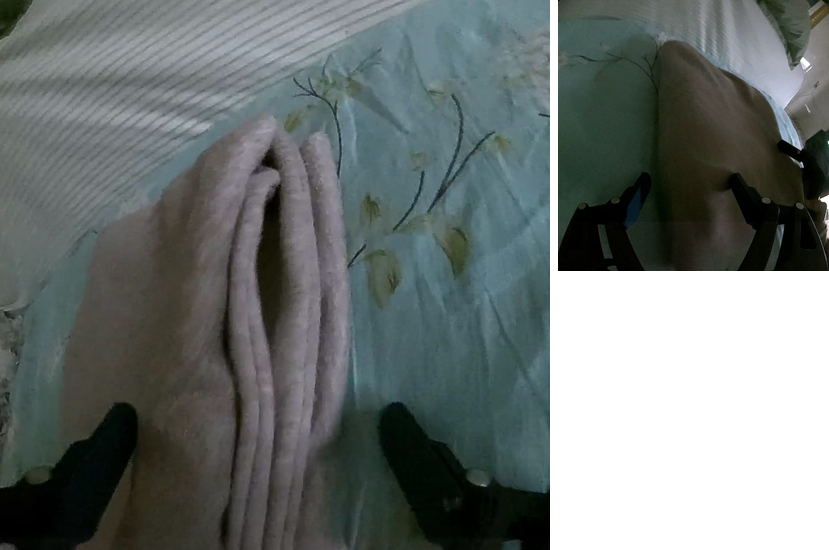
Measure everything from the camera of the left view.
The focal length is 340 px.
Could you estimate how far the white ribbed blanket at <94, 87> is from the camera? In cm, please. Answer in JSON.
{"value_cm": 27.2}

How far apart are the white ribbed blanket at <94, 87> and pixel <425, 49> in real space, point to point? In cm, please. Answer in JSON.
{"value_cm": 29.5}

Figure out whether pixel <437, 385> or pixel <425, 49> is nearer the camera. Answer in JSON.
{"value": "pixel <437, 385>"}

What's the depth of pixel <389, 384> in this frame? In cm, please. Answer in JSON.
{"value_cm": 10.7}

